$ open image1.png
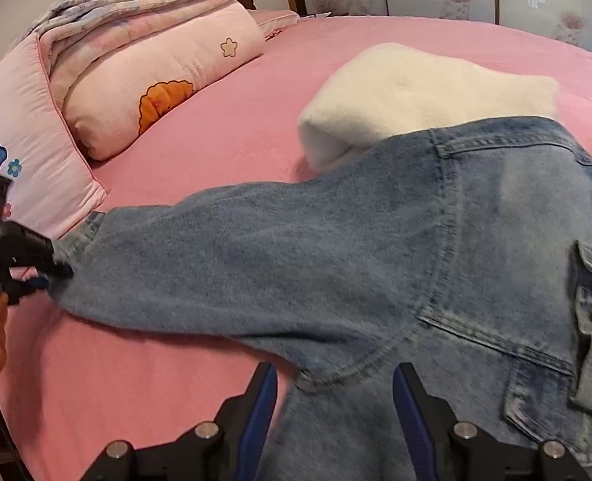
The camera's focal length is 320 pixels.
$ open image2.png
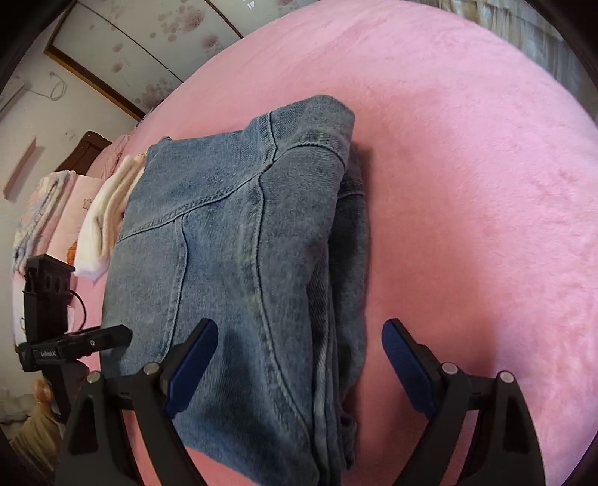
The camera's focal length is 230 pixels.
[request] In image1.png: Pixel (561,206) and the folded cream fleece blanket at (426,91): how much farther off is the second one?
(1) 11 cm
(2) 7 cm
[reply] 1
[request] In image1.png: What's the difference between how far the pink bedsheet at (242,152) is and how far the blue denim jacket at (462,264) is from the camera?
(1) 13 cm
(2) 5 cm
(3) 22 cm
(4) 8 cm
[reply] 3
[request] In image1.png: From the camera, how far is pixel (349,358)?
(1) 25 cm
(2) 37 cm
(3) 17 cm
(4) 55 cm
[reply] 3
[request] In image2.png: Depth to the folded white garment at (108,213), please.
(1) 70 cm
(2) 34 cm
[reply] 2
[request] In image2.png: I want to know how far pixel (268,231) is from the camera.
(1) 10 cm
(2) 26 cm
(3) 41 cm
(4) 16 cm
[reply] 1
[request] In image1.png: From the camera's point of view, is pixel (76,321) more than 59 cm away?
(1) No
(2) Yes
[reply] 1
